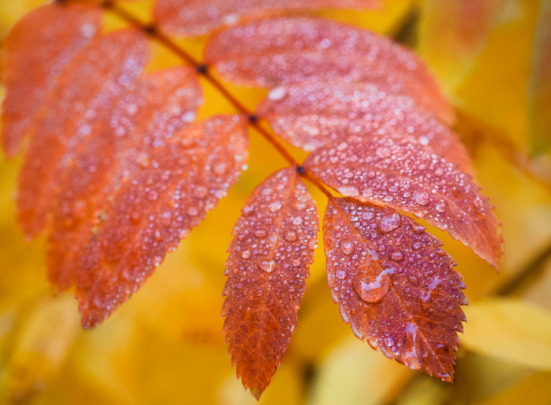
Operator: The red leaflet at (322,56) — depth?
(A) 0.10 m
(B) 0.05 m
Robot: A
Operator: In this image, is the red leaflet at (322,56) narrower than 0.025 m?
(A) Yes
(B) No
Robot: A
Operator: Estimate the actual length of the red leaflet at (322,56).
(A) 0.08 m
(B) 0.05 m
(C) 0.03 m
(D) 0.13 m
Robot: B
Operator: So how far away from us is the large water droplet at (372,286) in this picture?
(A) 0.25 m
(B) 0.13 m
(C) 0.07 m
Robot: C
